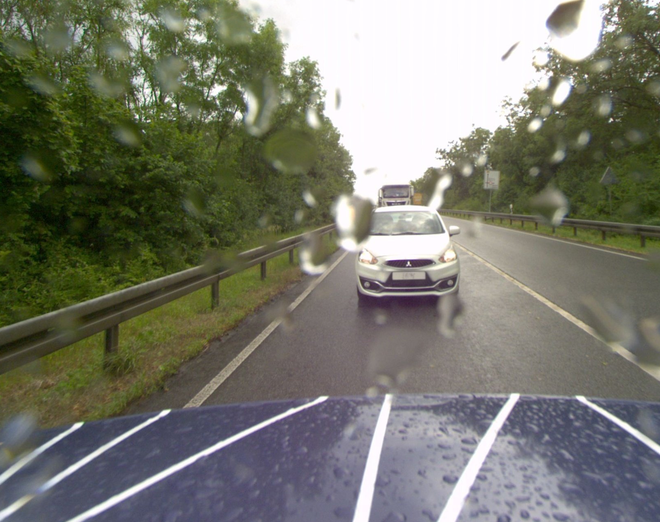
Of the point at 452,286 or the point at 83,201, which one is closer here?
the point at 452,286

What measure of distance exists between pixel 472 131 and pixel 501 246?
136 ft

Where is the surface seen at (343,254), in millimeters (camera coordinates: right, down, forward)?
(569, -243, 12736)

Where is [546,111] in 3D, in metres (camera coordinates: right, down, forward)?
(10.17, -6.92, 15.30)

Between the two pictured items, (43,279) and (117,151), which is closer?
(43,279)

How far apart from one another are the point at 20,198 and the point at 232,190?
722 cm

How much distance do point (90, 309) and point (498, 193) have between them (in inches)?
1288

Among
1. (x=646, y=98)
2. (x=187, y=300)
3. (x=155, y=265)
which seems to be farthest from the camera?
(x=646, y=98)

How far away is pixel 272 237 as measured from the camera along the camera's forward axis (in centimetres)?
1684

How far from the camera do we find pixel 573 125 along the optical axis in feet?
54.9

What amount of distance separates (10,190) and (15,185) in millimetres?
118

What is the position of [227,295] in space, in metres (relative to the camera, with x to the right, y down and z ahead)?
(-1.81, 0.60, 7.51)

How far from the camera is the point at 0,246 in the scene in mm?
6970

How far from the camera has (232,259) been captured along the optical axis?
1219 centimetres

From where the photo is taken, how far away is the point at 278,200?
19.0 meters

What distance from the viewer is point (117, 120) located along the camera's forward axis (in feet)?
29.1

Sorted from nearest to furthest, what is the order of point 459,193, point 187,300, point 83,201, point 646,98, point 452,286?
point 187,300 < point 452,286 < point 83,201 < point 646,98 < point 459,193

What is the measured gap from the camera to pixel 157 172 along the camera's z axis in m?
10.2

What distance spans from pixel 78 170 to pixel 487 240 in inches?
523

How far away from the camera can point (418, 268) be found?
18.1 feet

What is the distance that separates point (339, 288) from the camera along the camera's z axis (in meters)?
7.71

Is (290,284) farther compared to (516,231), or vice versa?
(516,231)

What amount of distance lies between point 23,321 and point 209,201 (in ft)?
21.6
